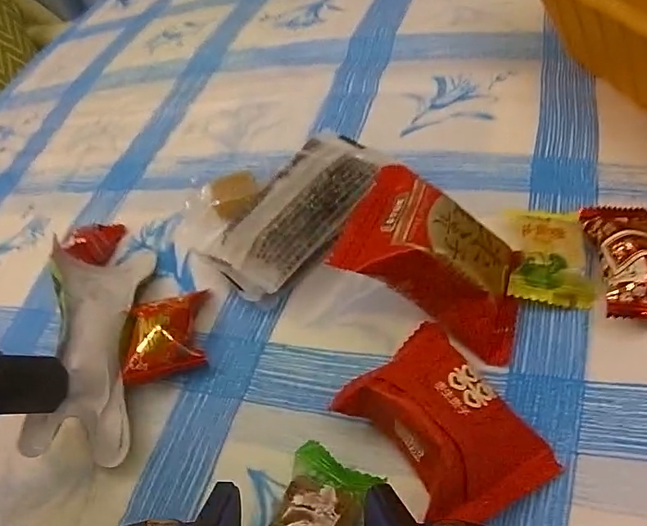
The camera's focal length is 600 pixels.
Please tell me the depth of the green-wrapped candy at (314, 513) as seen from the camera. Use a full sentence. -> The green-wrapped candy at (314, 513) appears at a camera distance of 16.5 cm.
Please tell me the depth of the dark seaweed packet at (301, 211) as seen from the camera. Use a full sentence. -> The dark seaweed packet at (301, 211) appears at a camera distance of 24.3 cm.
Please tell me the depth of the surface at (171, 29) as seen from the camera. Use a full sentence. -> The surface at (171, 29) appears at a camera distance of 46.6 cm.
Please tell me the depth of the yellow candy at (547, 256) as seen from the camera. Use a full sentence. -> The yellow candy at (547, 256) appears at a camera distance of 20.3 cm.
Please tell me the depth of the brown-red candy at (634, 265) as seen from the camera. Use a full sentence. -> The brown-red candy at (634, 265) appears at a camera distance of 18.9 cm.
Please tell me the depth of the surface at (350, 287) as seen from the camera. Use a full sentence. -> The surface at (350, 287) appears at a camera distance of 23.7 cm.
